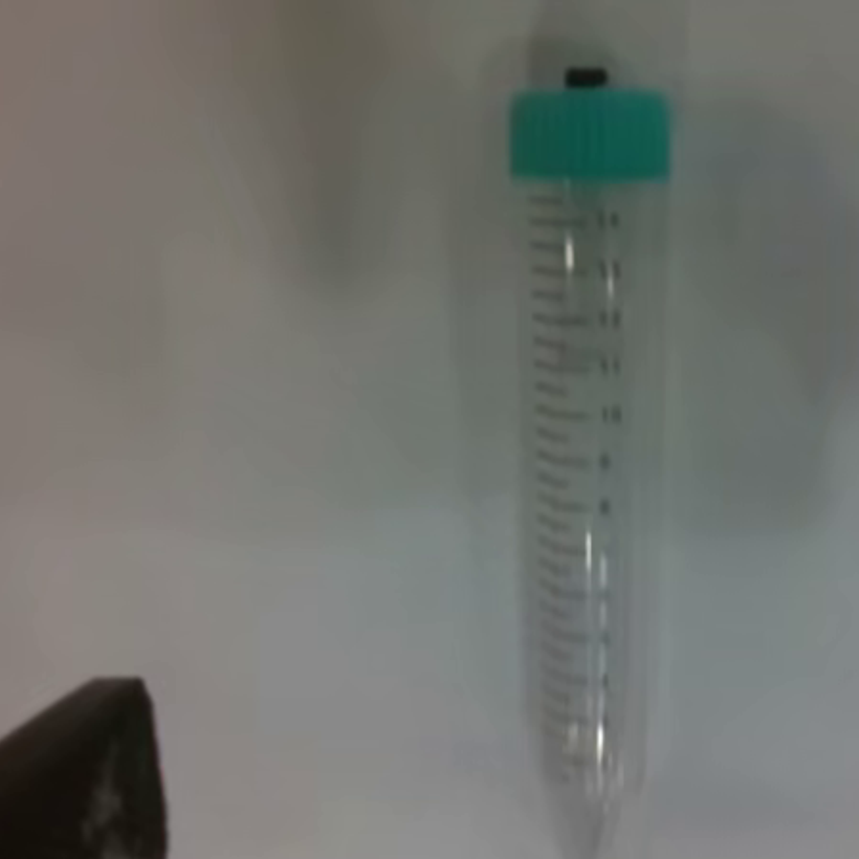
If you measured the teal-green cap at pixel (x=592, y=134) with a tape, what would you get along its longest side?
A. 0.036 m B. 0.023 m C. 0.057 m
B.
Using depth, how far is the test tube at pixel (x=592, y=498) from the teal-green cap at pixel (x=592, y=134)?
A. 0.087 m B. 0.021 m C. 0.034 m D. 0.054 m
D.
Not the length, the width: how wide is the teal-green cap at pixel (x=592, y=134)?
0.012 m.
